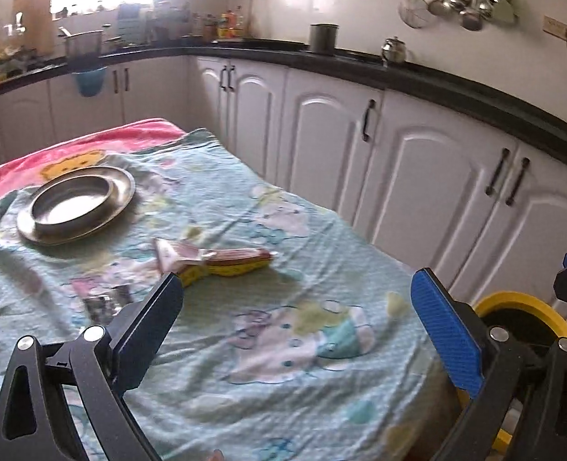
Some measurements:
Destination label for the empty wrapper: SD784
Query: quick q: the table located at x=293, y=388 farther from cam than the spot at x=180, y=222?
Result: No
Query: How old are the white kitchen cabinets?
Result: The age of the cabinets cannot be determined from the photo.
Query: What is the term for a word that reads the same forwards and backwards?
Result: A palindrome
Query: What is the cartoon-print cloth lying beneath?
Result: The cartoon-print cloth lies beneath the metal dishware and the crumpled wrappers.
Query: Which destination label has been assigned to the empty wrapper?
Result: The empty wrapper has been assigned the destination label SD784.
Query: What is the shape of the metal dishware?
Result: Round
